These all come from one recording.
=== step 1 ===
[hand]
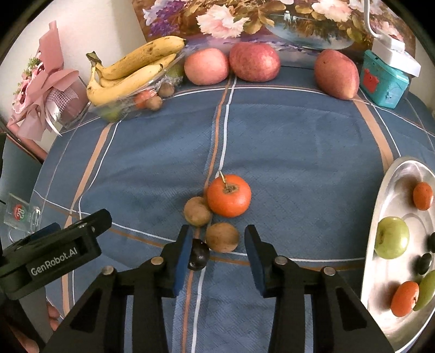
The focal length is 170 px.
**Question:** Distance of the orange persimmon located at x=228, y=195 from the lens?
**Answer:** 12.5 cm.

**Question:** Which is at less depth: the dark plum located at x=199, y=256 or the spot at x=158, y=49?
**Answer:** The dark plum located at x=199, y=256.

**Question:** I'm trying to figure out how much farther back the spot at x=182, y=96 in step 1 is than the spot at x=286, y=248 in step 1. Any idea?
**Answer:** 11.0 cm.

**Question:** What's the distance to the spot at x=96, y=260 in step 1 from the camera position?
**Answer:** 15.4 cm.

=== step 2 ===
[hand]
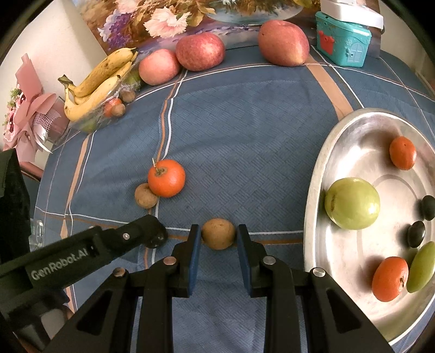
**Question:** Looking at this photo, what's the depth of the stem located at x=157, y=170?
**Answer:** 14.1 cm.

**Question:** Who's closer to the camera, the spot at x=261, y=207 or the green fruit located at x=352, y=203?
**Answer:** The green fruit located at x=352, y=203.

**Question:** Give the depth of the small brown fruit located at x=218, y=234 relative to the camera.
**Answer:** 11.9 cm.

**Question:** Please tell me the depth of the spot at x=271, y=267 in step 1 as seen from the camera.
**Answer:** 7.2 cm.

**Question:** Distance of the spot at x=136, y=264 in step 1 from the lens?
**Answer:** 14.3 cm.

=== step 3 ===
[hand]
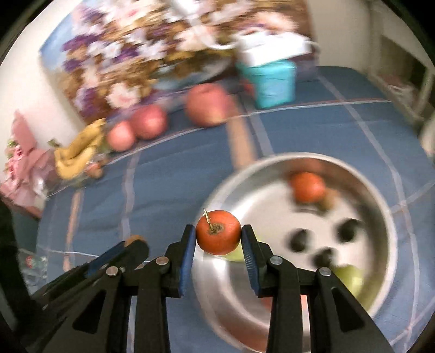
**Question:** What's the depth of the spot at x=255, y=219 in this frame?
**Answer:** 19.2 cm.

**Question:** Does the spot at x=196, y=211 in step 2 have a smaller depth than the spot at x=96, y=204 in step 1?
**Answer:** Yep.

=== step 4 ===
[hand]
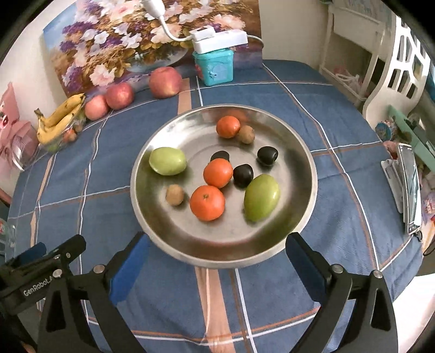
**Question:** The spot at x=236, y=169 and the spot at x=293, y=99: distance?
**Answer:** 22.9 cm.

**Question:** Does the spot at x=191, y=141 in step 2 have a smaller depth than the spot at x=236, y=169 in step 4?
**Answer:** Yep.

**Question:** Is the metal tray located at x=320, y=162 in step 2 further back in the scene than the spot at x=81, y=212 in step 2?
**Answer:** Nope.

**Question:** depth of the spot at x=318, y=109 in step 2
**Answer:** 13.6 cm.

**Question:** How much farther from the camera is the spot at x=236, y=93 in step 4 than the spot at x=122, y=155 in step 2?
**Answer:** 10.0 cm.

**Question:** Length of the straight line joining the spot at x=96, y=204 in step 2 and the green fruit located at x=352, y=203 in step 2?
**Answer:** 28.4 cm.

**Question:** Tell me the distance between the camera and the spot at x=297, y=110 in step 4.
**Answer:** 27.2 cm.

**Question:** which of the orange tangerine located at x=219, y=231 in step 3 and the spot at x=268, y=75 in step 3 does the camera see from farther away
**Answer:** The spot at x=268, y=75 in step 3.

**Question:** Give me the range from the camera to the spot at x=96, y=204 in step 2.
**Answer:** 19.3 cm.

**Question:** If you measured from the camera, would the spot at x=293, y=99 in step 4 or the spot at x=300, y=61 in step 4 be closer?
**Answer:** The spot at x=293, y=99 in step 4.

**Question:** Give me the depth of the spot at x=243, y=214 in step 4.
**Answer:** 19.4 cm.

